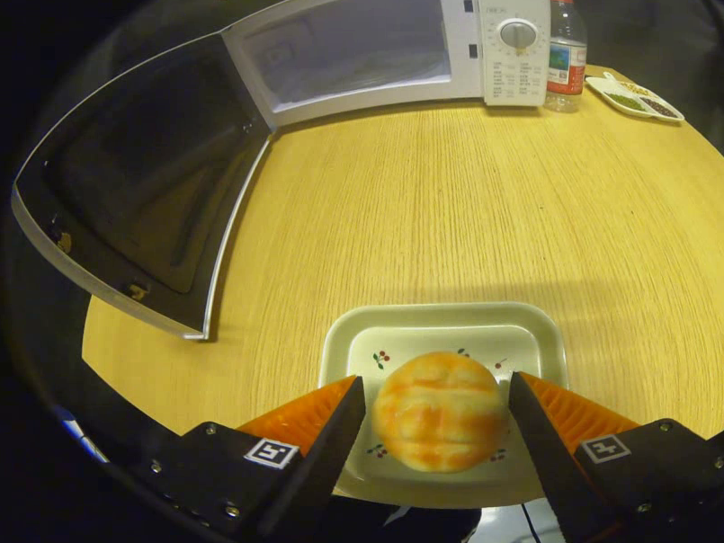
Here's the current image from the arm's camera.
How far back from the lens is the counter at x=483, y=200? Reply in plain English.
Along the camera's viewing axis, the counter at x=483, y=200 is 23.5 centimetres out.
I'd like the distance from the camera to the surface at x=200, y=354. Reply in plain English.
The depth of the surface at x=200, y=354 is 26.9 centimetres.
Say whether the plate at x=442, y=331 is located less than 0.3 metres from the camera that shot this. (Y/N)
Y.
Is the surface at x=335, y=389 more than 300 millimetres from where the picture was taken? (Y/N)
N.
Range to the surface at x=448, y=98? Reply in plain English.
From where the picture was taken, the surface at x=448, y=98 is about 31.1 centimetres away.
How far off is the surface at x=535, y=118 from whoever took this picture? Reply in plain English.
In this image, the depth of the surface at x=535, y=118 is roughly 26.7 centimetres.
